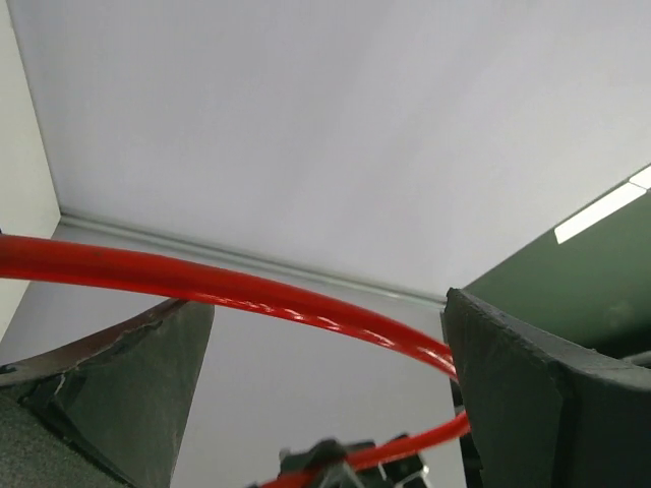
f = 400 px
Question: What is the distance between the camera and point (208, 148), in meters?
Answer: 0.651

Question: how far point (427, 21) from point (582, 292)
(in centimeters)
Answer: 254.8

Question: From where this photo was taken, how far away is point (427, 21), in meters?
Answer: 0.476

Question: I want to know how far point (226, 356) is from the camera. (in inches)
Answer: 31.6

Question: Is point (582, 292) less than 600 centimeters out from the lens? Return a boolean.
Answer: True

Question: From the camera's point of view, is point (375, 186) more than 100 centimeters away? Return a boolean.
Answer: False

